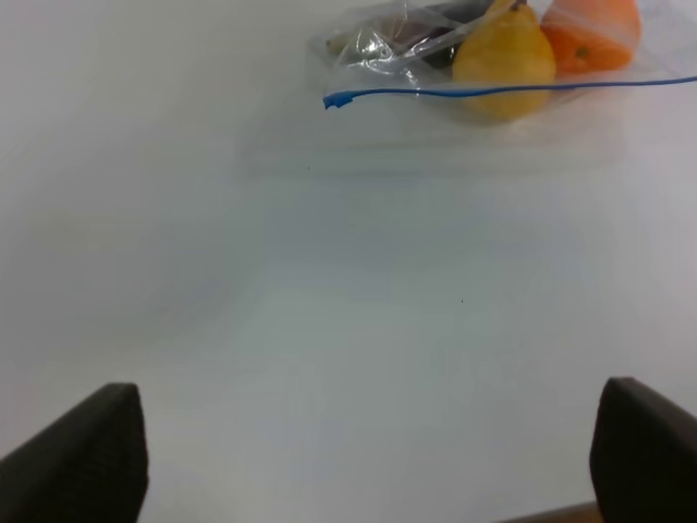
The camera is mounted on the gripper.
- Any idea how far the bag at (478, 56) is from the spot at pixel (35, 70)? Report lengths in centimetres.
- 35.4 cm.
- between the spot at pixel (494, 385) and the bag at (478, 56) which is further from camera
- The bag at (478, 56).
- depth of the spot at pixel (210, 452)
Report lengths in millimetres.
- 365 mm.
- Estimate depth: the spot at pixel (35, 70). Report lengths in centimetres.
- 54.1 cm.
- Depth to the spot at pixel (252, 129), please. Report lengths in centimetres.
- 51.6 cm.
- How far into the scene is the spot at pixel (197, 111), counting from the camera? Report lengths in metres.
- 0.524 m.
